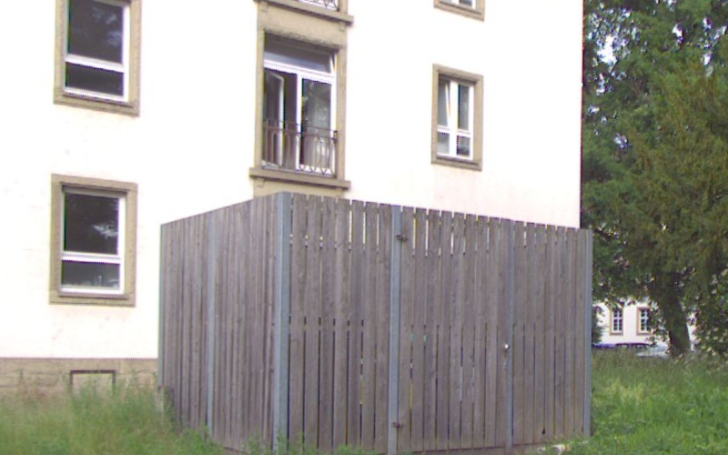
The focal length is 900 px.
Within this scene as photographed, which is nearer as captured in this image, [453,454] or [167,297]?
[453,454]

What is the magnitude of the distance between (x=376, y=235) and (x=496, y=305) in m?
1.67

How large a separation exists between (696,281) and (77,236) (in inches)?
589

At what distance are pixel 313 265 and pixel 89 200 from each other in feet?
42.6

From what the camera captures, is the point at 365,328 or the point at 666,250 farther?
the point at 666,250

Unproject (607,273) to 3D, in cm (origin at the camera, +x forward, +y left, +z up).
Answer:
(3397, -929, -168)

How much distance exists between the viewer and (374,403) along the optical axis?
28.8ft

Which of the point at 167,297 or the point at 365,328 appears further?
the point at 167,297

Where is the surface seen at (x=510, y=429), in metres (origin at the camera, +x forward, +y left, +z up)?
(9.66, -1.60, -2.12)

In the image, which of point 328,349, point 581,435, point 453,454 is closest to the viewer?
point 328,349

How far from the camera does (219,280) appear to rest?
959cm

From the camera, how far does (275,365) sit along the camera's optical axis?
8.35m

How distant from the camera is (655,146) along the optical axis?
2494cm

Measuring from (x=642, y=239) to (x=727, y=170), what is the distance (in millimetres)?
3164

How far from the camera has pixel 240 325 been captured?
905 cm

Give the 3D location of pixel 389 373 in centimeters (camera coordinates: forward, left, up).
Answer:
(893, -26, -140)

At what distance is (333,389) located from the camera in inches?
337

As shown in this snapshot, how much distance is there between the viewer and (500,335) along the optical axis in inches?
382

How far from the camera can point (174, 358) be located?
34.8 feet

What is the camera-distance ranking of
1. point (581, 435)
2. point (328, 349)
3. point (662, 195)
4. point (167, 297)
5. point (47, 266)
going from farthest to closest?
1. point (662, 195)
2. point (47, 266)
3. point (167, 297)
4. point (581, 435)
5. point (328, 349)

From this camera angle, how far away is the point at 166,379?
35.4 ft

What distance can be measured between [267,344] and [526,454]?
3.11 m

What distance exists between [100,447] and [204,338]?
1573mm
